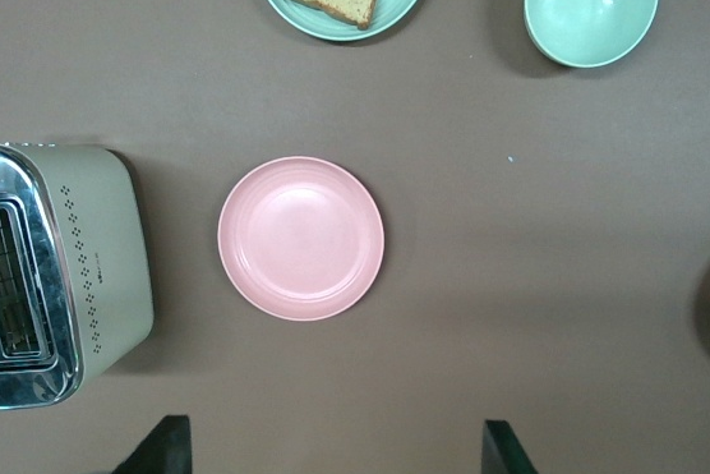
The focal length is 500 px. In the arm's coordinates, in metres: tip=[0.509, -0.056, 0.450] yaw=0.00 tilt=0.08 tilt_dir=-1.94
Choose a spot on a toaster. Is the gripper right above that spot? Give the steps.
Toaster: at (49, 222)
Spot straight below the gripper: (371, 251)
Offset right in the image ≈ -0.283 m
Offset up in the image ≈ 0.056 m
Image right, in the arm's axes = (cos(yaw), sin(yaw)) = (cos(0.00), sin(0.00)) = (1.000, 0.000)
Image up, in the arm's axes = (-sin(yaw), cos(yaw)) = (0.000, 1.000)
Move = offset right · image right + offset up · image up = -0.283 · (1.000, 0.000) + 0.056 · (0.000, 1.000) = (-0.283, 0.056) m
New position = tip + move = (0.509, -0.056) + (-0.283, 0.056) = (0.226, 0.000) m
Length of the move = √((-0.283)² + 0.056²) = 0.288 m
Lined up (within 0.02 m)? 0.288 ≥ 0.02, so no
